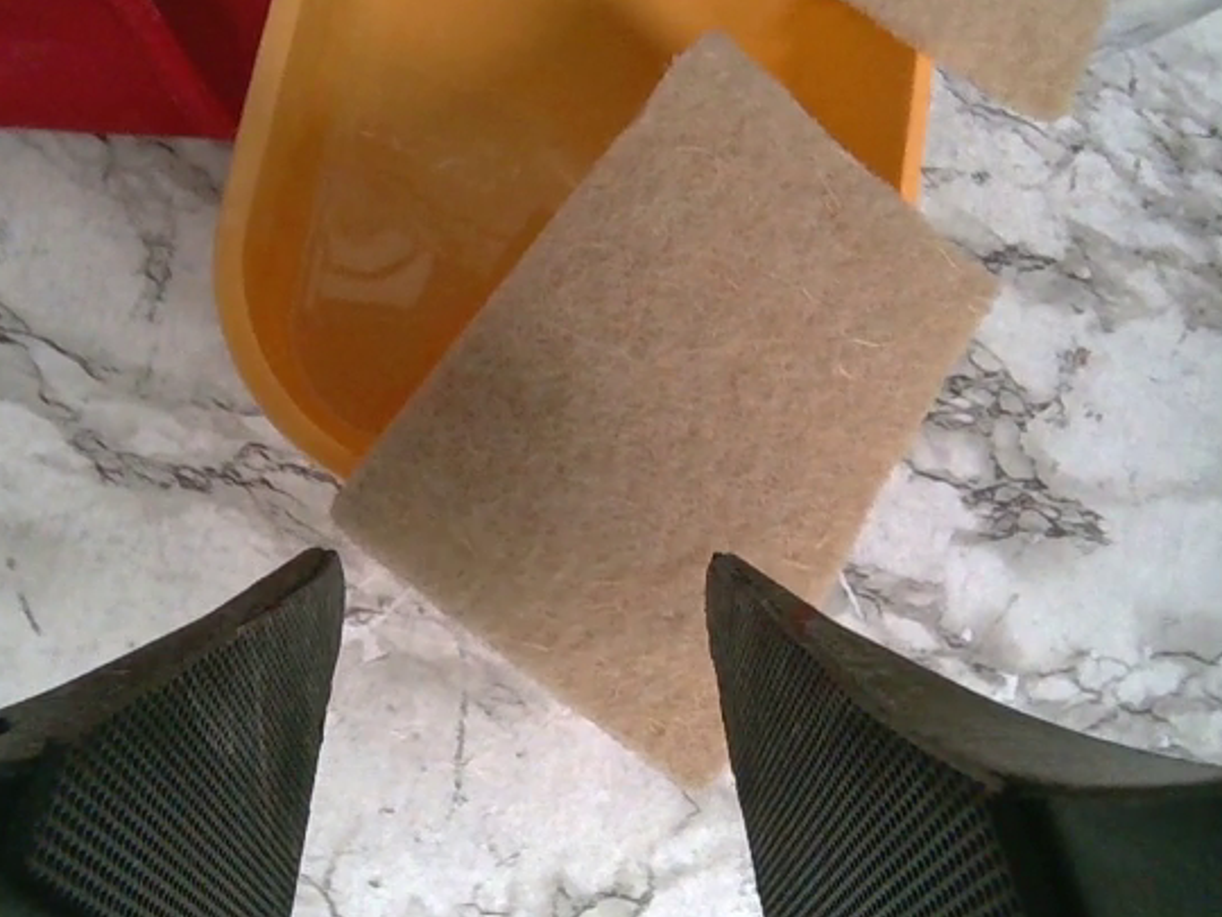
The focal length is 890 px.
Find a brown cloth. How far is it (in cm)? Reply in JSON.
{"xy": [709, 358], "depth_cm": 19.6}
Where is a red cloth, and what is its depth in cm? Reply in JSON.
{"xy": [82, 23], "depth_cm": 19.1}
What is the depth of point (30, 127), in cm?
20.5
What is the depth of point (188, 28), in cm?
23.5
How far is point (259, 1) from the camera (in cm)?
24.2
